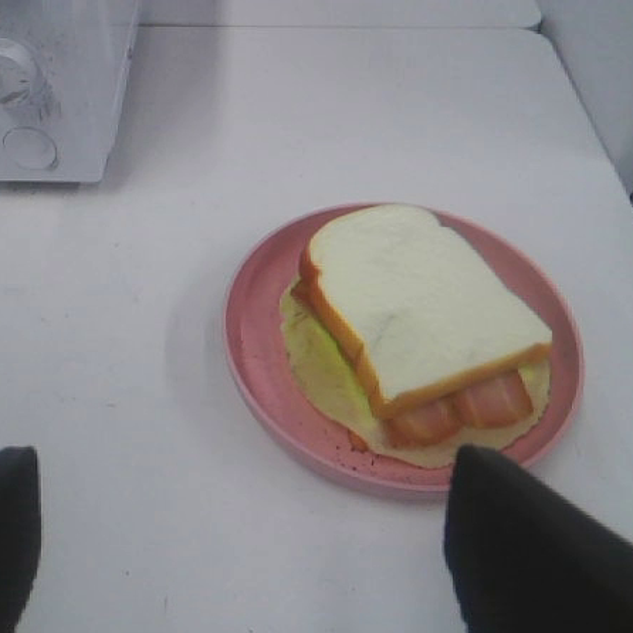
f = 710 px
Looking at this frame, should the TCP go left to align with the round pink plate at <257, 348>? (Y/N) N
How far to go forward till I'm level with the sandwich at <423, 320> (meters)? about 0.26 m
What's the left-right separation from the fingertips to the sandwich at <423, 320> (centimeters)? right 10 cm
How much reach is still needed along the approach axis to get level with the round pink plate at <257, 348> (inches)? about 12 in
